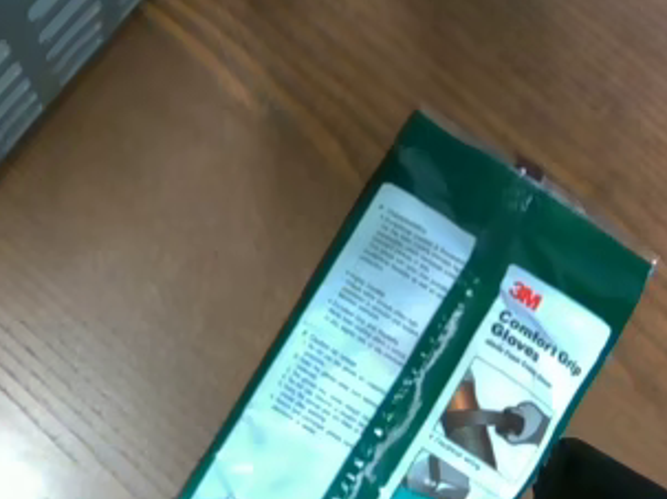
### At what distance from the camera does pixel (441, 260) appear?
13.8 inches

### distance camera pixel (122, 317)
12.8 inches

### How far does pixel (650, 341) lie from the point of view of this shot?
14.8 inches

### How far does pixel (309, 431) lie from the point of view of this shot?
12.9 inches

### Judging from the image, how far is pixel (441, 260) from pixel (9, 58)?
8.6 inches

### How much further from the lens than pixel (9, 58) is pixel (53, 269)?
4.7 inches

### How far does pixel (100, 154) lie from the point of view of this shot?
12.8 inches

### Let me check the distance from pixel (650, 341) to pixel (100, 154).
11.1 inches

